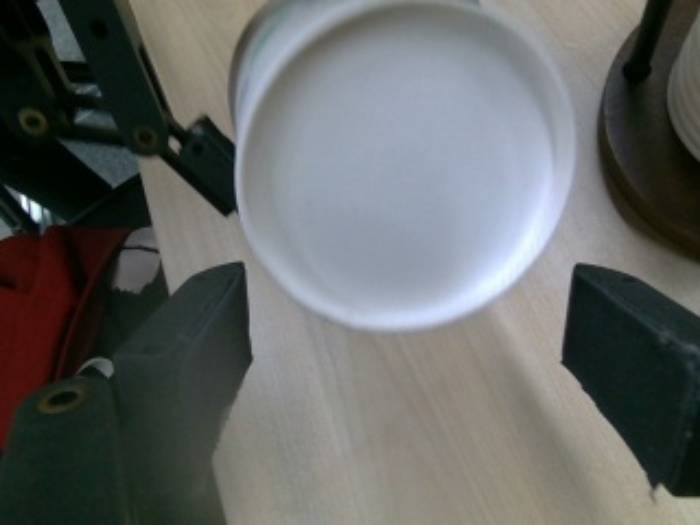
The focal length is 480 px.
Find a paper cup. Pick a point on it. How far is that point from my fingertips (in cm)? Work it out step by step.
Where the fingertips would meet: pixel (402, 289), depth ≈ 11.2 cm
Paper cup: pixel (401, 108), depth ≈ 7.3 cm
Ahead = object depth − fingertip depth = 7.3 − 11.2 = -3.9 cm
Right of the fingertips ≈ -0.3 cm
Down from the fingertips ≈ -3.0 cm
Distance = √(ahead² + right² + down²) = √((-3.9)² + (-0.3)² + (-3.0)²) = 4.9 cm
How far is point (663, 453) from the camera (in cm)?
7.0
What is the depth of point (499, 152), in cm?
7.7
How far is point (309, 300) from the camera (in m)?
0.081
